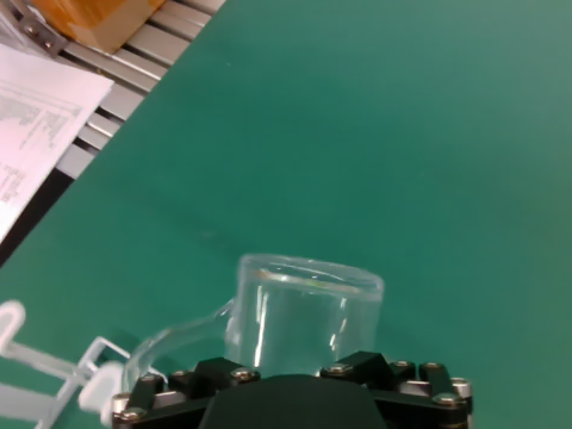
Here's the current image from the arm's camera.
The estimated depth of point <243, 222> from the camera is 47.9cm.
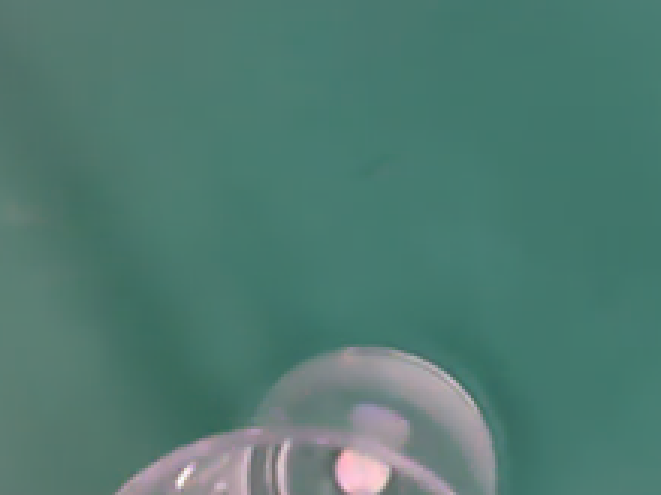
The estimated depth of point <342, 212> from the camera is 39.0cm.
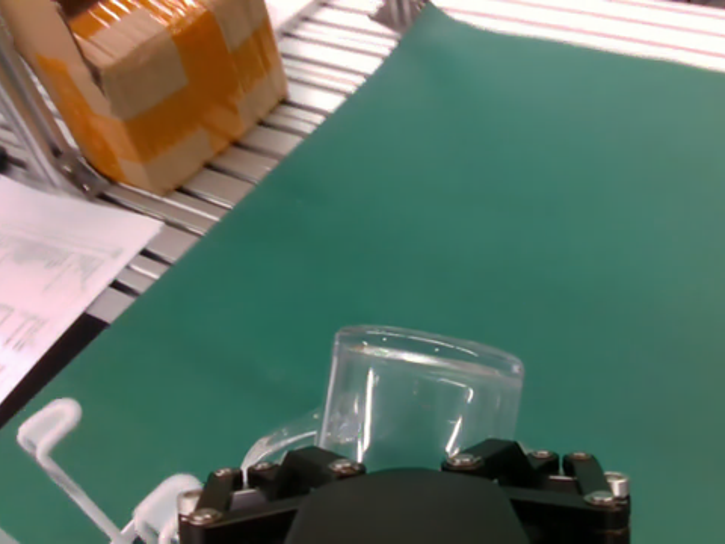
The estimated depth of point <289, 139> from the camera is 71.1cm.
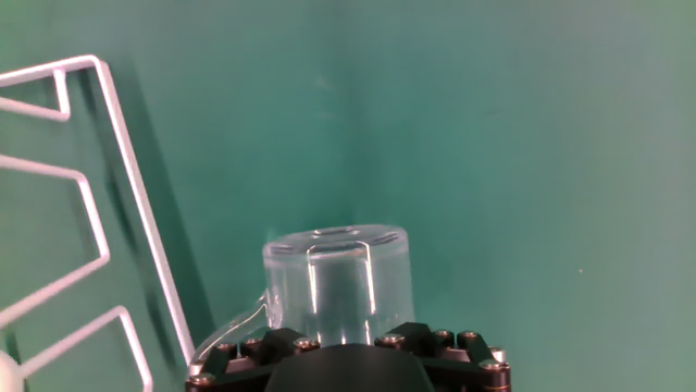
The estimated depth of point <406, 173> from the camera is 28.9cm.
